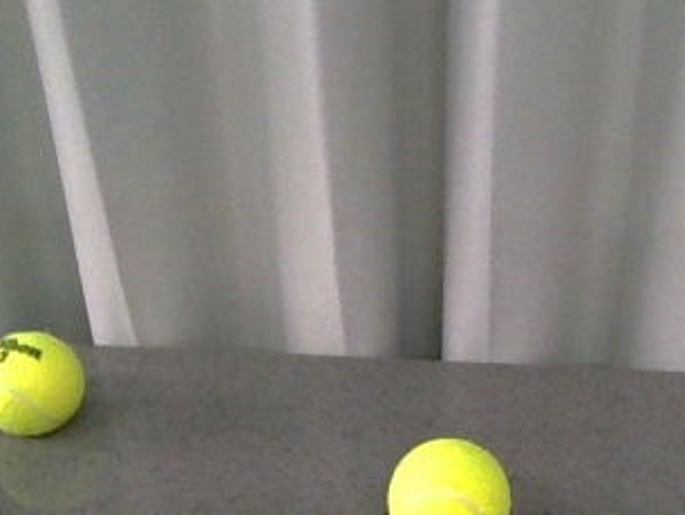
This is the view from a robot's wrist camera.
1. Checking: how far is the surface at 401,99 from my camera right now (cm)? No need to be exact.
63 cm
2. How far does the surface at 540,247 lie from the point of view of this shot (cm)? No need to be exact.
64 cm
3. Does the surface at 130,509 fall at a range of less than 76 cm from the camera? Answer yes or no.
Yes
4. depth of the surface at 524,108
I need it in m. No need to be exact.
0.59 m
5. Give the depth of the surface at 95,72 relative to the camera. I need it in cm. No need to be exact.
63 cm
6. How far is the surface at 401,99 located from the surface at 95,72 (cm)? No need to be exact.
20 cm
